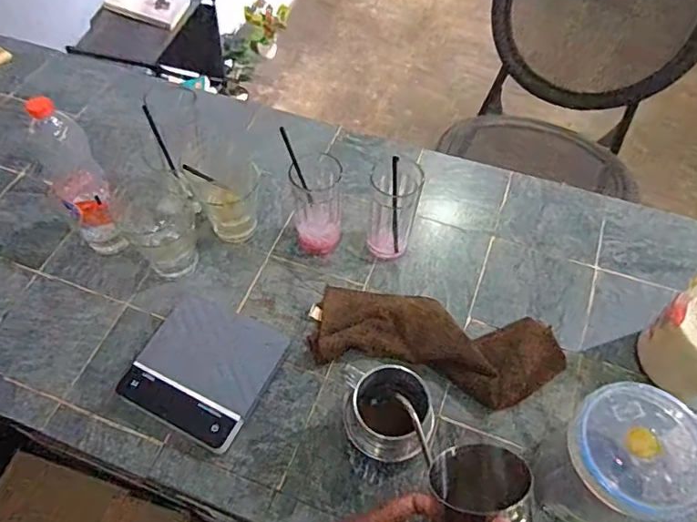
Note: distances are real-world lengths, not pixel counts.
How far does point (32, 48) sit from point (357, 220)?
2.555 ft

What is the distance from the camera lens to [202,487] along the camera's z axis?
1.901ft

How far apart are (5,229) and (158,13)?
1.061 metres

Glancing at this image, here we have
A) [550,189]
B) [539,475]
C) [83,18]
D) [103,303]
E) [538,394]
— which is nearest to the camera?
[539,475]

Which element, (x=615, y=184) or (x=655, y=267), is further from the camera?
(x=615, y=184)

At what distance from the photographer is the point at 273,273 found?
0.747 meters

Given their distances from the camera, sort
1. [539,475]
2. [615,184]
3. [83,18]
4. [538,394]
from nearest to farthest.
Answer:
[539,475] < [538,394] < [615,184] < [83,18]

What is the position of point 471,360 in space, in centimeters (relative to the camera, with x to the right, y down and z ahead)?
(15.2, 12.5, 64.4)

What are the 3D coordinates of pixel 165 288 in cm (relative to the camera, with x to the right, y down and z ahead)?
(-25.9, 4.0, 72.1)

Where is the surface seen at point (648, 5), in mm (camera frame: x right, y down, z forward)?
(608, -516, 1120)

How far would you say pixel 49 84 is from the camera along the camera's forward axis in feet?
3.355

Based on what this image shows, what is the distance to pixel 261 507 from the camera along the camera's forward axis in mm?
567

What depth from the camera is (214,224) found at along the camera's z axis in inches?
31.08

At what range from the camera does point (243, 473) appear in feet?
1.925

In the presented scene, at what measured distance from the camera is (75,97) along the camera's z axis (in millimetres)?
1000

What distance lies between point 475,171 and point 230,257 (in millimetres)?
425

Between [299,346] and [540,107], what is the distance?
0.937 m

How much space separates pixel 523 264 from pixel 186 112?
52.7 cm

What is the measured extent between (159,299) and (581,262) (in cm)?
60.5

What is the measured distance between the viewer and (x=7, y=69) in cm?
104.1

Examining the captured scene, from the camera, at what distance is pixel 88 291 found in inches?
28.48

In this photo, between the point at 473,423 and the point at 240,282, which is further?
the point at 240,282

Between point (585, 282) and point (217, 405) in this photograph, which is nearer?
point (217, 405)
